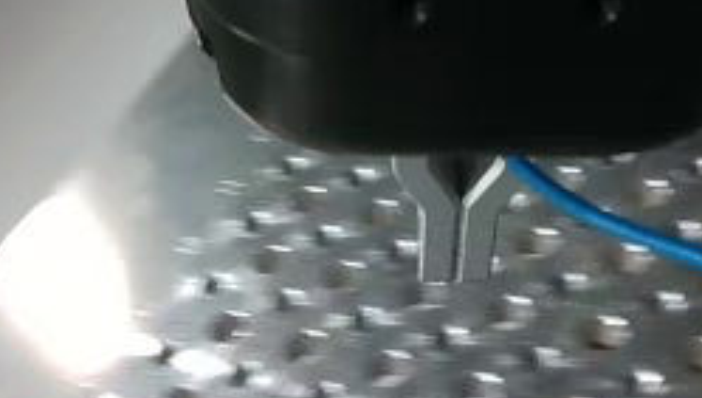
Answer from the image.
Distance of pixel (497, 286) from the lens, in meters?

Close to 0.189 meters.

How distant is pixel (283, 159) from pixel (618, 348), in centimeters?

The distance is about 10.3 centimeters.

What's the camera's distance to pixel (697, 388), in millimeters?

Depth: 162 millimeters.

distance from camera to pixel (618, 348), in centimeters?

17.2 centimeters or so.

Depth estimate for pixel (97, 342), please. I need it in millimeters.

It's about 202 millimeters away.

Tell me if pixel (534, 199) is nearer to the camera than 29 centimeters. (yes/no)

Yes

